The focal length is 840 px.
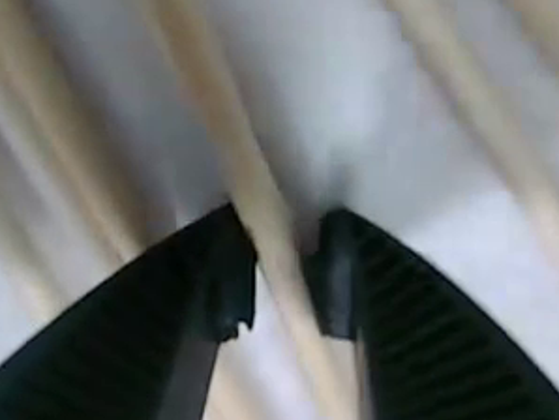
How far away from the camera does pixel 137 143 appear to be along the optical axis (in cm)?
12.9

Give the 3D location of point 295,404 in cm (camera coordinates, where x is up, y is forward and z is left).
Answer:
(-3.4, 15.4, -0.3)

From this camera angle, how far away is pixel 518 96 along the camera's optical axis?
0.12m

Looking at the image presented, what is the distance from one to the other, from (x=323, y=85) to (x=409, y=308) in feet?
0.12

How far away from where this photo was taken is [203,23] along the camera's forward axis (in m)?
0.12

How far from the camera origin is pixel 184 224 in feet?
0.45

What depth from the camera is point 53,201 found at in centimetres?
13.1

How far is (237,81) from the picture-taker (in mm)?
122

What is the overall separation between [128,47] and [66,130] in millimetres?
15

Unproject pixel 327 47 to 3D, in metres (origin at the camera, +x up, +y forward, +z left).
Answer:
(0.023, 0.119, -0.007)

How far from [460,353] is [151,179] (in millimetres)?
57

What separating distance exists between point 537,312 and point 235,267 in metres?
0.06

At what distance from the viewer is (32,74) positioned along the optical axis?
119 millimetres

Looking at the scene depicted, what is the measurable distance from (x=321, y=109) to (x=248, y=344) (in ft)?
0.15

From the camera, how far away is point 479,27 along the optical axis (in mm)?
116

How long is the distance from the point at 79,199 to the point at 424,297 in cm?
5.5

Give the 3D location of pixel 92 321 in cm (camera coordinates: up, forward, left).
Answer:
(-1.3, 10.5, 2.3)

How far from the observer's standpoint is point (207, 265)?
0.12 metres
